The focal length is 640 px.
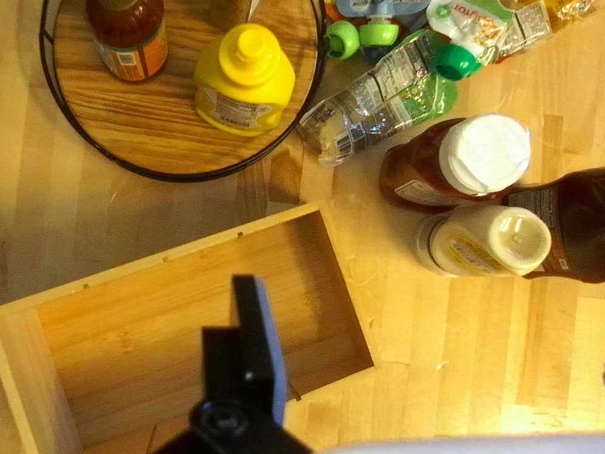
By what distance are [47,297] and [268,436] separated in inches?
14.68

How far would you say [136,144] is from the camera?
53.9cm

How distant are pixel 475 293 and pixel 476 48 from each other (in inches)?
8.22

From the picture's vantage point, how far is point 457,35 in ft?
1.83

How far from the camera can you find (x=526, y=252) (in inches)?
18.24

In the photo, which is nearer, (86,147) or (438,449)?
(438,449)

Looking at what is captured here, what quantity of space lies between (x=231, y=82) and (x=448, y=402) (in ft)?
1.15

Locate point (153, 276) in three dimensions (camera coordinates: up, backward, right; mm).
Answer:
(-44, -547, -130)

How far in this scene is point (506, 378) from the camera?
602 mm

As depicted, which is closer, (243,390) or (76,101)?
(243,390)

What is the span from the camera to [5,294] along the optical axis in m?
0.54

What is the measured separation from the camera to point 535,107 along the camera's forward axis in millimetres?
621

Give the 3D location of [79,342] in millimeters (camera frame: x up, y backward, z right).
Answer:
(-101, -532, -194)

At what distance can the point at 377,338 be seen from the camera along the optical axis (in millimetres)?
586

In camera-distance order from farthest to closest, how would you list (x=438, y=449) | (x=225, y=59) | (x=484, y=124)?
1. (x=484, y=124)
2. (x=225, y=59)
3. (x=438, y=449)

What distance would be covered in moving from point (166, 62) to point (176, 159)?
0.08 m

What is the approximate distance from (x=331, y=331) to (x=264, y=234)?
102 mm

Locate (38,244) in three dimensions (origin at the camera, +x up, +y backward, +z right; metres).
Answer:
(-0.015, -0.543, -0.236)

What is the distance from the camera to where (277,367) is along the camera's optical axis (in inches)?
4.50

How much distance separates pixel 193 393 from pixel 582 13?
47.1 centimetres

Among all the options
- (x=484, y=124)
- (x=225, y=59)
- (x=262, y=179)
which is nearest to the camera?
(x=225, y=59)

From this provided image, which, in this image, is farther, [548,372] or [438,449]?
[548,372]

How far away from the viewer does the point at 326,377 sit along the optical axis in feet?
1.71
